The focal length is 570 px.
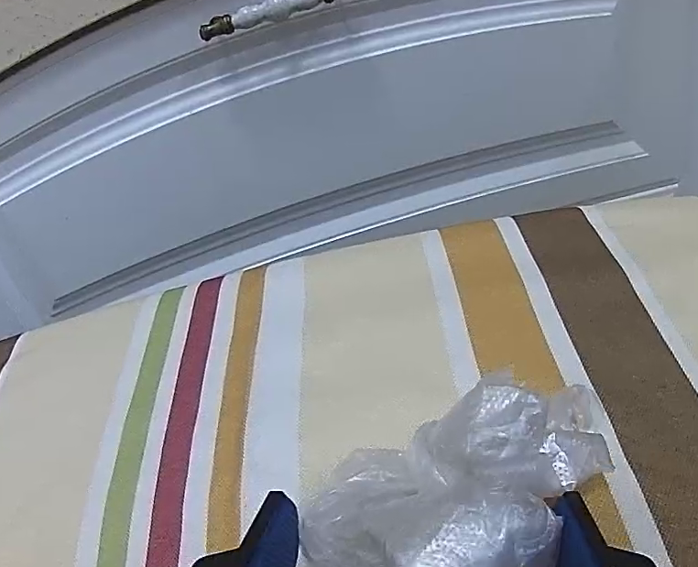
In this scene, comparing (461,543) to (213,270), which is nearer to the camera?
(461,543)

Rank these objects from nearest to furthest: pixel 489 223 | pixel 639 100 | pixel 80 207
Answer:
pixel 489 223, pixel 80 207, pixel 639 100

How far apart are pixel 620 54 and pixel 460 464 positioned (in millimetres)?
498

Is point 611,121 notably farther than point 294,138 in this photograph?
Yes

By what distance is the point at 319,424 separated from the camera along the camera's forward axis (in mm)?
170

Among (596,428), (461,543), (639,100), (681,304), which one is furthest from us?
(639,100)

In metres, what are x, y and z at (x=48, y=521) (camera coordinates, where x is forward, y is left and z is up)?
(0.166, 0.109, -0.078)

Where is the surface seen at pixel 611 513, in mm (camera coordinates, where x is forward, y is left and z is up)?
(120, -64, -56)

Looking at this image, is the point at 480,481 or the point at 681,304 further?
the point at 681,304

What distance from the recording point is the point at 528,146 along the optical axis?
51.4 cm

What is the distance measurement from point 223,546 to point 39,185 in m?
0.412

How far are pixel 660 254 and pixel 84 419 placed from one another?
233 mm

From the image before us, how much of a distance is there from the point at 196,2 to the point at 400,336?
13.06 inches

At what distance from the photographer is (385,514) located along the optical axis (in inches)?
4.19

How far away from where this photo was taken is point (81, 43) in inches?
14.92

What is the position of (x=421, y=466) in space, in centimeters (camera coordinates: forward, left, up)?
(11.4, -1.5, -3.8)

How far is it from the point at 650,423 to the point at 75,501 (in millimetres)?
187

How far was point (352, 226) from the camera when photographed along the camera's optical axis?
0.526 metres

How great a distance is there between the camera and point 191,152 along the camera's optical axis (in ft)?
1.487

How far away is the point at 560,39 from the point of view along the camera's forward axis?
0.451m

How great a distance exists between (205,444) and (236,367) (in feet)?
0.112

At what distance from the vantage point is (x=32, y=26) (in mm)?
349

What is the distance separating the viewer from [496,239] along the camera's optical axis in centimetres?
22.2
